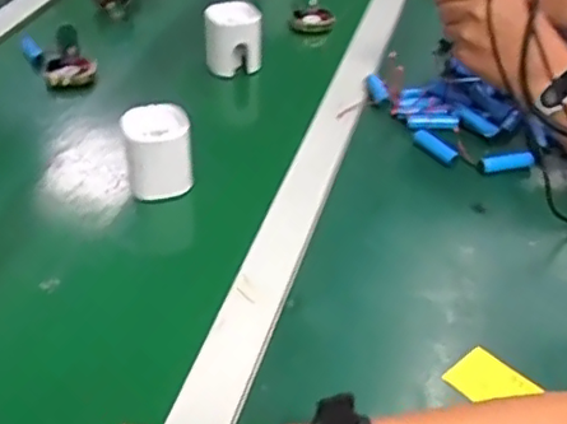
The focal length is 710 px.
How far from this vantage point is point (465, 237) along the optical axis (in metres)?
0.61

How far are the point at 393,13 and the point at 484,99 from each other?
0.32m

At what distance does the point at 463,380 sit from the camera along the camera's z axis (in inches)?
18.86

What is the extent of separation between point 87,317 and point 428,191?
1.121ft

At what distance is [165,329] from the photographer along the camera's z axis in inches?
27.21

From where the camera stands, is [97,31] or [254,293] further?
[97,31]

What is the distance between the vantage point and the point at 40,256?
67.5 cm

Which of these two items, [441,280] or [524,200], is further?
[524,200]

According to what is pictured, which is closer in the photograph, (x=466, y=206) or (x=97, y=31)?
(x=466, y=206)

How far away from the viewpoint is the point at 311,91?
1.16 m

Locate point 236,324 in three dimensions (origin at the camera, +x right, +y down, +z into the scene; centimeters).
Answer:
(-3.4, 8.1, 51.7)

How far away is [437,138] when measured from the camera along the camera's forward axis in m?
0.70

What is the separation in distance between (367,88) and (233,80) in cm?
15.1

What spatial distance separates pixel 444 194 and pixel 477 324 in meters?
0.16

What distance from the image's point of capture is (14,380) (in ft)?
2.15

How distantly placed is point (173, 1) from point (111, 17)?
29.1 centimetres

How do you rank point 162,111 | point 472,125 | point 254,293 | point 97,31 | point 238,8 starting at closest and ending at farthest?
point 254,293 < point 162,111 < point 472,125 < point 238,8 < point 97,31

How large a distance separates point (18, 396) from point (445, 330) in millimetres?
392

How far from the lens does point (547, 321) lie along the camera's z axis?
53.1 cm

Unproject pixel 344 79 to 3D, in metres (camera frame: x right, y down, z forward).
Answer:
(0.071, -0.153, 0.827)

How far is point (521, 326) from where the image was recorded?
1.744ft

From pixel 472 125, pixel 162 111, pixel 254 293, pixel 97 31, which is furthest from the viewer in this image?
pixel 97 31

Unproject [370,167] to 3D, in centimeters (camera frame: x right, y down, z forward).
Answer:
(8.1, -4.2, 67.2)
